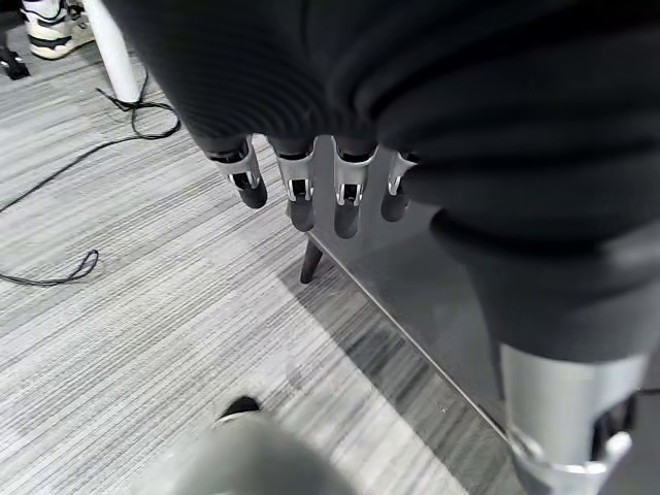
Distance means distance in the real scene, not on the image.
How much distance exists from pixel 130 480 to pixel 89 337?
0.259 metres

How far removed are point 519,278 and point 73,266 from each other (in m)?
0.829

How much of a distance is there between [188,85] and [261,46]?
2.2 centimetres

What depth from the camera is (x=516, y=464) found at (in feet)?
0.318

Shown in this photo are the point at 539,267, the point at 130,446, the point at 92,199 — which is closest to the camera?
the point at 539,267

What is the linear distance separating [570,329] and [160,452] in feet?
2.233

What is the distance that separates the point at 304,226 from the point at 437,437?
2.105 ft

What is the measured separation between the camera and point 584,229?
0.187ft

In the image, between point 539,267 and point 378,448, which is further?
point 378,448

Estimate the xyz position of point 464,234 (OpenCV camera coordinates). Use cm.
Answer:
(2.7, -0.7, 7.0)

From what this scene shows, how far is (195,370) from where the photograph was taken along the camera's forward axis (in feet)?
2.010

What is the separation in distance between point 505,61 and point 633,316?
5.3 centimetres

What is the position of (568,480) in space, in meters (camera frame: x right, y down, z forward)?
(0.060, 0.056, 0.084)

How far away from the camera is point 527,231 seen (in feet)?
0.200

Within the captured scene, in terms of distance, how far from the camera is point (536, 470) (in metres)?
0.088

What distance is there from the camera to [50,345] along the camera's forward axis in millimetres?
581

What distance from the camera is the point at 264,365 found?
2.099 ft

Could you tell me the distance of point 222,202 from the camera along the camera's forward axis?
2.648ft

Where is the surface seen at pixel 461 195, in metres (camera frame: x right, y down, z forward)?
(0.025, -0.014, 0.066)

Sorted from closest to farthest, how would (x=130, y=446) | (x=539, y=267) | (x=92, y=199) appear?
(x=539, y=267) < (x=130, y=446) < (x=92, y=199)

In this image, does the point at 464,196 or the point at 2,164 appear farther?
the point at 2,164

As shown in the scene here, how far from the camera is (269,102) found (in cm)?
7.5
